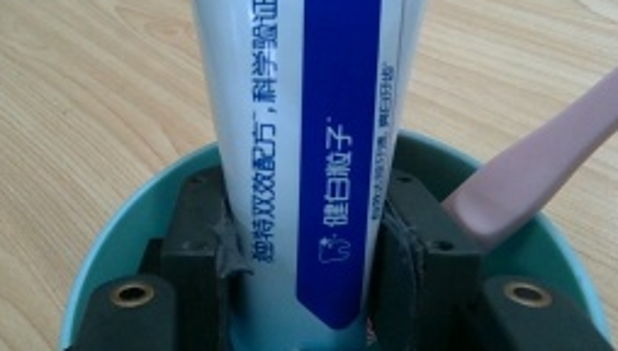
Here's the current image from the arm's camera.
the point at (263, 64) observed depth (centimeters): 7
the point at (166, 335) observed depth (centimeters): 6
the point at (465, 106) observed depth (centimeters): 27
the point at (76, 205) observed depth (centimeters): 24
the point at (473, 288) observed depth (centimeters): 7
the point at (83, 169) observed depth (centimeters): 25
